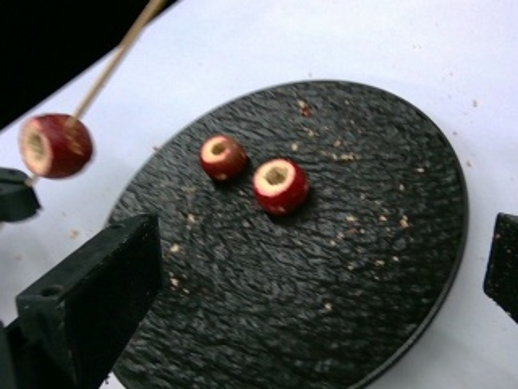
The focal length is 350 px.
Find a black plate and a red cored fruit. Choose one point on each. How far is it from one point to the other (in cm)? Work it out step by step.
Black plate: pixel (300, 300), depth ≈ 16.4 cm
Red cored fruit: pixel (55, 148), depth ≈ 15.6 cm
Gap in the image plane ≈ 13.0 cm
Depth gap = 16.4 − 15.6 = 0.8 cm
Total distance = √(gap in the image plane² + depth gap²) = √(13.0² + 0.8²) = 13.0 cm
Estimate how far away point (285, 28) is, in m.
0.351
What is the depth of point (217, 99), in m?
0.313
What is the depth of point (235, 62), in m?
0.343
